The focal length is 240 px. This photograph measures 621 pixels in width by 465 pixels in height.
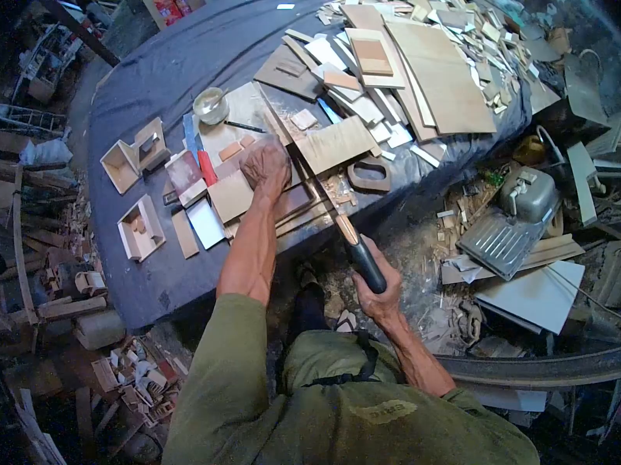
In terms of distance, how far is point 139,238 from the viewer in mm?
542

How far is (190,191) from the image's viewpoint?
48.4 cm

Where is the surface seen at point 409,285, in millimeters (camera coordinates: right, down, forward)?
(567, 306, 1262)

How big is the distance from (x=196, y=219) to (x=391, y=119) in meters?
0.53

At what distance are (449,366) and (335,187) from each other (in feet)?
4.01

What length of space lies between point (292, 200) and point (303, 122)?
217 mm

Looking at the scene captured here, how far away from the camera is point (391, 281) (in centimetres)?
34.5

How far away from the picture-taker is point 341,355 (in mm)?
463

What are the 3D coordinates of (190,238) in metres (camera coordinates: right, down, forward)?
(-0.290, 0.016, 0.523)

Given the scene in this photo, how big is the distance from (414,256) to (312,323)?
690 millimetres

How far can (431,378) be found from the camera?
30.5 cm

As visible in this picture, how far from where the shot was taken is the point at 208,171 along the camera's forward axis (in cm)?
50.7

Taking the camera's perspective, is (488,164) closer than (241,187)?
No

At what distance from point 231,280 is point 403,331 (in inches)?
10.87

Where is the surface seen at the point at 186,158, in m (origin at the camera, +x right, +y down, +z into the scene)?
(-0.304, -0.181, 0.505)

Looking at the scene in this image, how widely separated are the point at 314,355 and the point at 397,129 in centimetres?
58.8

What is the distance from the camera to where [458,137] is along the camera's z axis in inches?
21.15

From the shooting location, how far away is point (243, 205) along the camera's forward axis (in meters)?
0.48

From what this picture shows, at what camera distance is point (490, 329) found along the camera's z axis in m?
1.07
